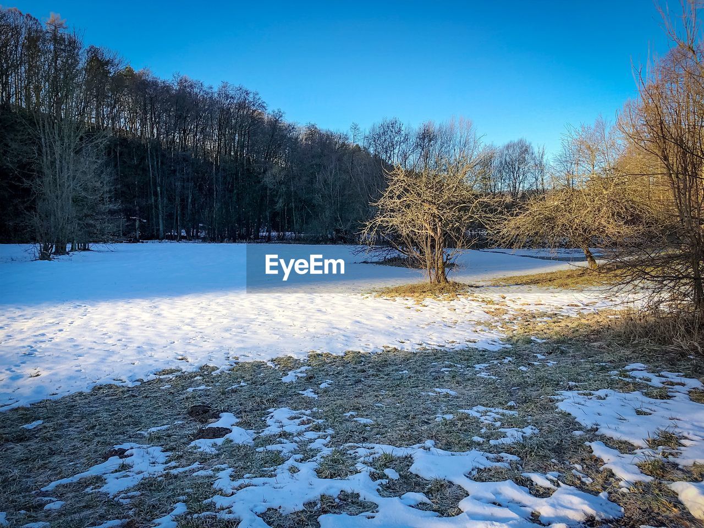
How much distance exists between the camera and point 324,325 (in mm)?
7941

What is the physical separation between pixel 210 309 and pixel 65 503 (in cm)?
684

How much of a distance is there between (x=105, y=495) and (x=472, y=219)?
1098 cm

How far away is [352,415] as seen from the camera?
4.01 metres

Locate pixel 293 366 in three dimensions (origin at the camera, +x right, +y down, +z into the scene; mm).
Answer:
(-810, 1432, 5629)

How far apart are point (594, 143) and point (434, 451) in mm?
14110

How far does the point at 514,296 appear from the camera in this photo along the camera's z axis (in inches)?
449

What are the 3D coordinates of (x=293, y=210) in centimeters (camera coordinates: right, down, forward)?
(-567, -524, 3938)

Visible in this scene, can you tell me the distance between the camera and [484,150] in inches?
496

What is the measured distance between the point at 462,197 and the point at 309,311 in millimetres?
5488

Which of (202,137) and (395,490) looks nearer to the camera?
(395,490)

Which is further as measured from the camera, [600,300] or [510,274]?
[510,274]

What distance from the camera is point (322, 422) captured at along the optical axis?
153 inches

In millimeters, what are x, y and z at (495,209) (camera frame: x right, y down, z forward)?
(5638, -2132, 15867)

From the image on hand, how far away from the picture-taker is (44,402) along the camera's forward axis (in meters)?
4.46

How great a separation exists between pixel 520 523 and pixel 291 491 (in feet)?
4.64

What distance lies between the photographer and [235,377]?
5.21 metres

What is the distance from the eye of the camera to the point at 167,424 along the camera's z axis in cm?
388

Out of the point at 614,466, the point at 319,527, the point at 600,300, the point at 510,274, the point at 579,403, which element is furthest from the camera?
the point at 510,274

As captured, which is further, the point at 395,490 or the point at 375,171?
the point at 375,171

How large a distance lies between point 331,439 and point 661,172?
5.10m

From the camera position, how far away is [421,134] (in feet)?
111

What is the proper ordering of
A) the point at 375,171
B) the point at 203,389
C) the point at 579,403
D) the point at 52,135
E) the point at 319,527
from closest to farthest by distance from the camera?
the point at 319,527
the point at 579,403
the point at 203,389
the point at 52,135
the point at 375,171
